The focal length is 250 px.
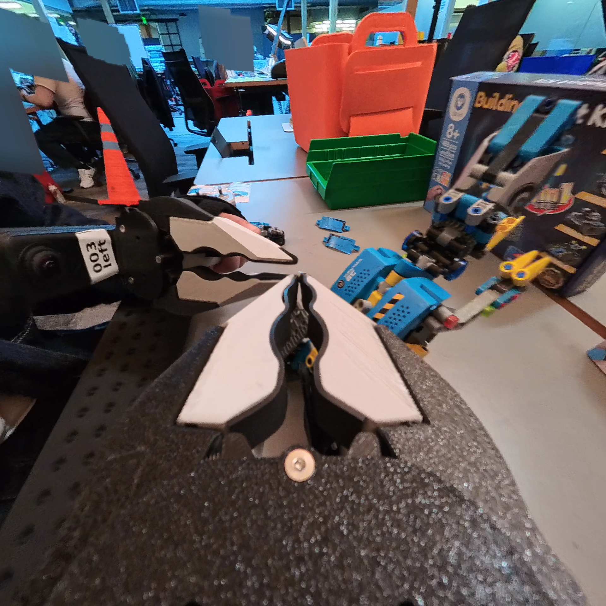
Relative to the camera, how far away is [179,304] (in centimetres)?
21.0

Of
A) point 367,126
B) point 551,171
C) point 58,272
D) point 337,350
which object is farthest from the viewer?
point 367,126

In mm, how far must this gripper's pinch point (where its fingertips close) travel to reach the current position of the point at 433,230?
91

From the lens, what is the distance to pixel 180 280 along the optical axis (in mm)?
203

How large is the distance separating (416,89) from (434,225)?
2.376ft

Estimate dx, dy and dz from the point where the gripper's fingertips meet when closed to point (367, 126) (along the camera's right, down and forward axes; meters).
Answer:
(0.171, -0.448, 0.514)

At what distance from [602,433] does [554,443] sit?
4.9 centimetres

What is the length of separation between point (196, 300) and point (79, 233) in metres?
0.09

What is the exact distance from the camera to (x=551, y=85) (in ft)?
0.99

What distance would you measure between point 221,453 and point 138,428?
0.02 m

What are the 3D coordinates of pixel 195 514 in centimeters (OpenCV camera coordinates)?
(-1.9, 3.7, 4.5)

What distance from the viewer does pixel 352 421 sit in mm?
66

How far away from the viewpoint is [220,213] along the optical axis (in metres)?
0.20

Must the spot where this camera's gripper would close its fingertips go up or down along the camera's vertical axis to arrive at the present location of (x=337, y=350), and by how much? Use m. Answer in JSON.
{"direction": "down", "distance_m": 0.031}

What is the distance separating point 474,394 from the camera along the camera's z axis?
261 millimetres

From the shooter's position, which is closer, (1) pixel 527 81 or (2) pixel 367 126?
(1) pixel 527 81

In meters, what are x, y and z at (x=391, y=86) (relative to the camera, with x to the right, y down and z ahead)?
(0.219, -0.532, 0.626)

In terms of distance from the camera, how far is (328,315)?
0.10m

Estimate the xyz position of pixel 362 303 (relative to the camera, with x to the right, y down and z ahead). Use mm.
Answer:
(40, 0, 170)

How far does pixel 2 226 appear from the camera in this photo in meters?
0.29

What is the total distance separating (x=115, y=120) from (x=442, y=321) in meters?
1.25

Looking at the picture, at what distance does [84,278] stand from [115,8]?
7578 mm

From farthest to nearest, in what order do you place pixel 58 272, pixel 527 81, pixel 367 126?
pixel 367 126
pixel 527 81
pixel 58 272

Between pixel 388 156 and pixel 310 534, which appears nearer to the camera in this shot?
pixel 310 534

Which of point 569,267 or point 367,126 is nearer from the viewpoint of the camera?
point 569,267

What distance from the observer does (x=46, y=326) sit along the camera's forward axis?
39.8 cm

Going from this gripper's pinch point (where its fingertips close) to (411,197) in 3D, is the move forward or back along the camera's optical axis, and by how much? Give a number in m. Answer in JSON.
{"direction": "forward", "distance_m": 0.444}
